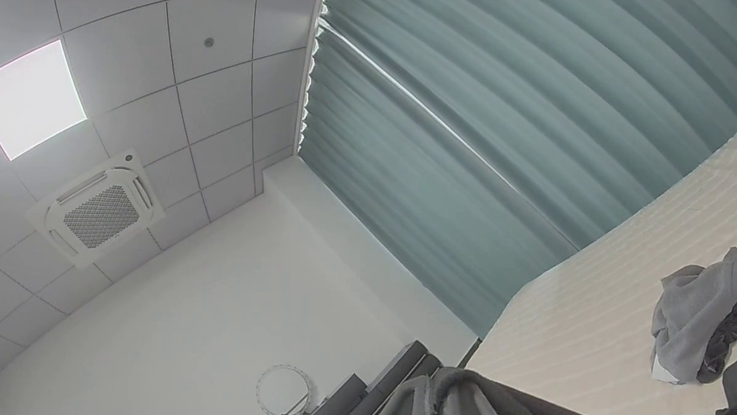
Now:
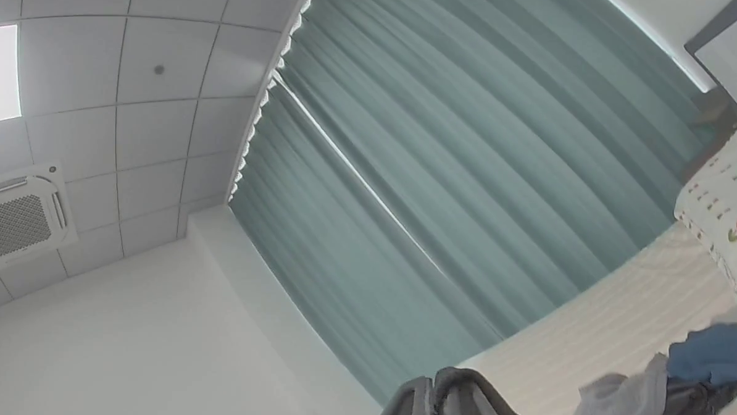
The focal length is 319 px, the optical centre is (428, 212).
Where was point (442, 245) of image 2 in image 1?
[513, 162]
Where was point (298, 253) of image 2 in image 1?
[373, 189]
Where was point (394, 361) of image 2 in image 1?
[476, 281]
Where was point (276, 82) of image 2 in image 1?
[323, 29]
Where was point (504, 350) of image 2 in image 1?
[582, 259]
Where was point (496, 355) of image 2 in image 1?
[574, 264]
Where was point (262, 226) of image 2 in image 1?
[335, 169]
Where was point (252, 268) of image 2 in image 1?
[331, 210]
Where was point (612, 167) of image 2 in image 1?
[679, 68]
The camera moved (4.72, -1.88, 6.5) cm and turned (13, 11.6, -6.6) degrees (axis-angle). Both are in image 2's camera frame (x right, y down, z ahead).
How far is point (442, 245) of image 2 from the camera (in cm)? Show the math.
Same point in image 1: (513, 162)
Lens distortion: small
Corrected for the turn = (513, 162) rotated by (-13, -11.6, 6.6) degrees = (447, 241)
Parallax in x = 447 - 442 = 5 px, too small to triangulate
Depth by eye: about 197.2 cm
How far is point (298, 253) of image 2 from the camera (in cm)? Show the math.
Same point in image 1: (373, 189)
Lens distortion: small
Corrected for the turn = (373, 189) rotated by (-13, -11.6, 6.6) degrees = (301, 252)
Parallax in x = 301 - 298 = 3 px, too small to triangulate
Depth by eye: about 272.2 cm
